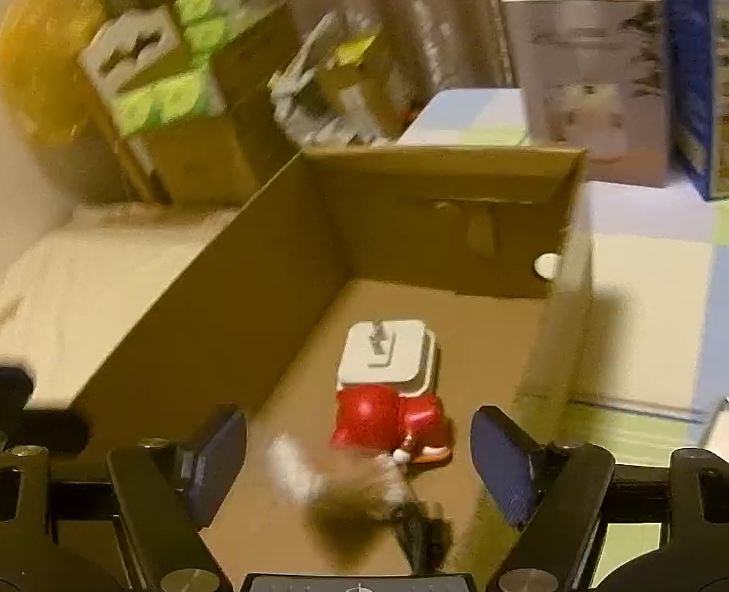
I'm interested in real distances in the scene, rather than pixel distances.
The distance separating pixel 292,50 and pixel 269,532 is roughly 124.1 cm.
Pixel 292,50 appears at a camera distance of 131.9 cm.
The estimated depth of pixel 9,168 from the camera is 136.9 cm.
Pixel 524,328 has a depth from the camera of 40.1 cm.
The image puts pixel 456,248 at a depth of 41.8 cm.
